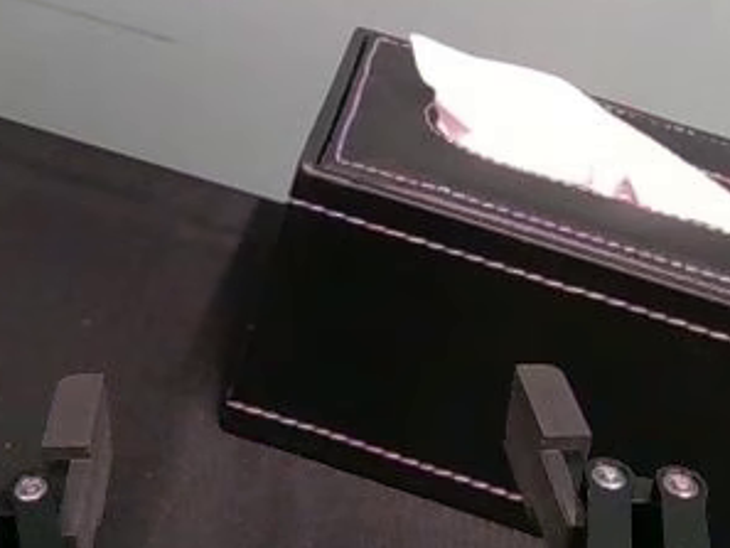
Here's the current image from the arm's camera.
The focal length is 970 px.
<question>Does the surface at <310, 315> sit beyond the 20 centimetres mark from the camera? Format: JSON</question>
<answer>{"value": true}</answer>
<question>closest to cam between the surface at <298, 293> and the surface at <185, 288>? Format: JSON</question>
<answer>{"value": "surface at <298, 293>"}</answer>
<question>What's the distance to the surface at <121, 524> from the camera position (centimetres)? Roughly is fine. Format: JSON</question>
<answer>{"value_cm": 26}</answer>
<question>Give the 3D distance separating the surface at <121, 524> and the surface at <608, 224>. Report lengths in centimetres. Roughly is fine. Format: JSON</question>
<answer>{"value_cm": 15}</answer>
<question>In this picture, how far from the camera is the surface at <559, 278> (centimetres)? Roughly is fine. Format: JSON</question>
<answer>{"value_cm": 26}</answer>
